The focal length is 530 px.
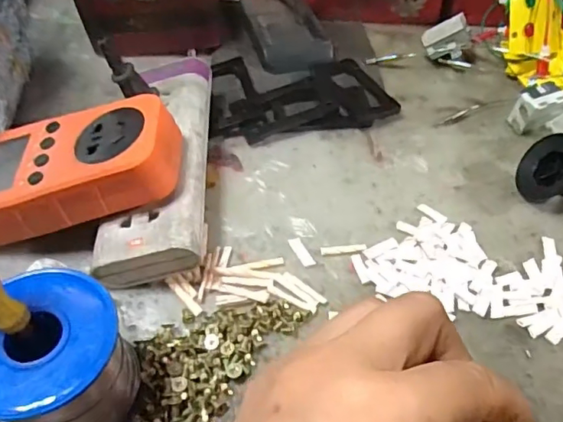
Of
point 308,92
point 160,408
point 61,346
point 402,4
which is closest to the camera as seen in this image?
point 61,346

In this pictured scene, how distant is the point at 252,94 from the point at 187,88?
0.06m

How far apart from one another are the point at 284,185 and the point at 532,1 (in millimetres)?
249

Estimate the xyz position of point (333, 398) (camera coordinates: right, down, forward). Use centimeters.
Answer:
(1.4, 5.0, 14.1)

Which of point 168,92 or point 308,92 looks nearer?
point 168,92

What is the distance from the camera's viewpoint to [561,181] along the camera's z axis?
34.6 centimetres

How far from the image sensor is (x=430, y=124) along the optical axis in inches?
16.12

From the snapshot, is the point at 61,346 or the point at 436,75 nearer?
the point at 61,346

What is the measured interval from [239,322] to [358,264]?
81 millimetres

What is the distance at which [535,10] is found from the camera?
0.41m

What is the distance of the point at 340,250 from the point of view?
32.8 centimetres

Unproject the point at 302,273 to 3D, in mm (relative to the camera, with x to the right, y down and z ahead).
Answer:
(13, 38, 318)

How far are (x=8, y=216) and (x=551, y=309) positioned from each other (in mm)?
311

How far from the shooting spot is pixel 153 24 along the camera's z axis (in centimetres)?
43.0

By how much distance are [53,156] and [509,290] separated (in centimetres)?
27.4

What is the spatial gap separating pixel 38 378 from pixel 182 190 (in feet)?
0.41

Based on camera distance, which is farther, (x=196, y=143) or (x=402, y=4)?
(x=402, y=4)

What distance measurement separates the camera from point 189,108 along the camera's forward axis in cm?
35.3

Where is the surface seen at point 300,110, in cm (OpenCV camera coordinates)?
(1.5, -7.8, 40.5)

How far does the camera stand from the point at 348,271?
0.32 m

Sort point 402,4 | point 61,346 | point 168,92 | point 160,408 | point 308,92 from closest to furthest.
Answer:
point 61,346
point 160,408
point 168,92
point 308,92
point 402,4

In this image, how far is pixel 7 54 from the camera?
1.238ft

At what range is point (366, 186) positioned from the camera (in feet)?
1.20
